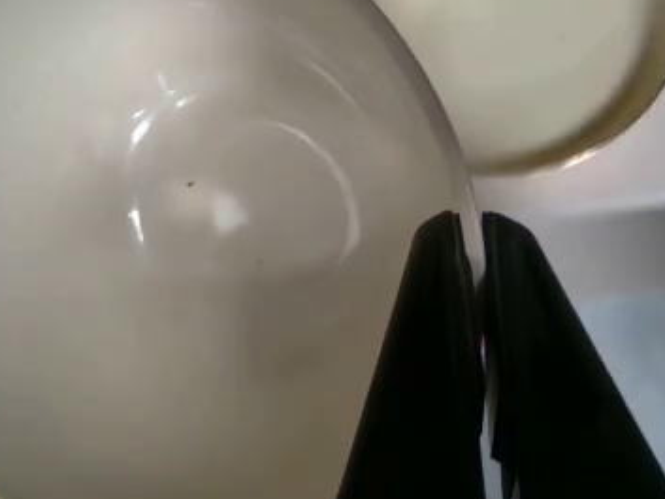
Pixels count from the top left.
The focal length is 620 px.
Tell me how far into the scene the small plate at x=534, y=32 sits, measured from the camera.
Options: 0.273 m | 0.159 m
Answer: 0.273 m
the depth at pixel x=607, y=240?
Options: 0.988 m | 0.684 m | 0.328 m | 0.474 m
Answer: 0.474 m
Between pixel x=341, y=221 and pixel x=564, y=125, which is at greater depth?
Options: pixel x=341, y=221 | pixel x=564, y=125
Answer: pixel x=564, y=125
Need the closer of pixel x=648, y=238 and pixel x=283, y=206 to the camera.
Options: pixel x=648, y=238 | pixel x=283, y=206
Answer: pixel x=283, y=206
